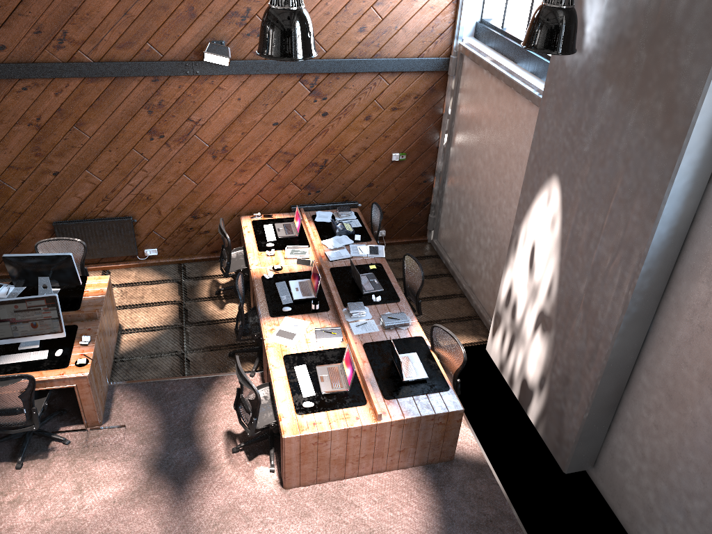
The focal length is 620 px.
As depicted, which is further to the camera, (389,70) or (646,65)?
(389,70)

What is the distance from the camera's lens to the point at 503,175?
7.44 metres

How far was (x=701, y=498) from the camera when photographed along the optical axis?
4777 millimetres

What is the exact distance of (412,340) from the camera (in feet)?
21.9

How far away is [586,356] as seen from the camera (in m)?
5.53

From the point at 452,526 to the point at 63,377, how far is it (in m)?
3.96

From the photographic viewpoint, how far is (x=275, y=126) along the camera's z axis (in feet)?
27.2

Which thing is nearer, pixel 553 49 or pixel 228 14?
pixel 553 49

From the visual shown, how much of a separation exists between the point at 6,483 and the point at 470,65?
23.1 feet

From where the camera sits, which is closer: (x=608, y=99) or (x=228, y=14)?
(x=608, y=99)

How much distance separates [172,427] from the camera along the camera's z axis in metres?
6.45

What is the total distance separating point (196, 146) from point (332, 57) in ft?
6.99

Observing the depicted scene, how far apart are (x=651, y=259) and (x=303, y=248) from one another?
4533mm

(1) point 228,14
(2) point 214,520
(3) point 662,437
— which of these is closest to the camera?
(3) point 662,437

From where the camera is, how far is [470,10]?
806 cm

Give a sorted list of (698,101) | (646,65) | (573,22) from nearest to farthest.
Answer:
(698,101) → (646,65) → (573,22)

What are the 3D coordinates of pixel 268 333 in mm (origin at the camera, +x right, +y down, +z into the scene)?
(-943, 717, 6661)

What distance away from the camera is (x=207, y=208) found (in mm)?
8714

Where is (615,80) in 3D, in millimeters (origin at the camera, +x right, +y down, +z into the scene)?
(2026, -1456, 4809)

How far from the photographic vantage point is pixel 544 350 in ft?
20.4

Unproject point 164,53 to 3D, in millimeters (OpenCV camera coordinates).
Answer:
(-2315, -2584, 7451)

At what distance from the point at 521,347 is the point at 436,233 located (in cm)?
336

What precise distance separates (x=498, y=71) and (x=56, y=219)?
6001 millimetres
